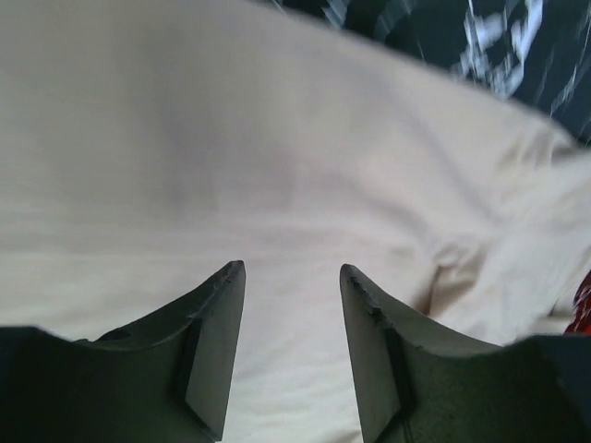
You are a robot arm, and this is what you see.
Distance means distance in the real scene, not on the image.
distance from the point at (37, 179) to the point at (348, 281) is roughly 12.3 cm
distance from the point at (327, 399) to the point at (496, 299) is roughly 18.3 cm
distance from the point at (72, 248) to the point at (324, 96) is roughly 13.0 cm
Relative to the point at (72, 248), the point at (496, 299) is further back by 18.4 cm.
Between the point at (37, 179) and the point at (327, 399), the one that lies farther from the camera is the point at (327, 399).
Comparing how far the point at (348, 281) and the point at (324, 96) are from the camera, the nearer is the point at (348, 281).
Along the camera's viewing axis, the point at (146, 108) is 13.9 cm out.
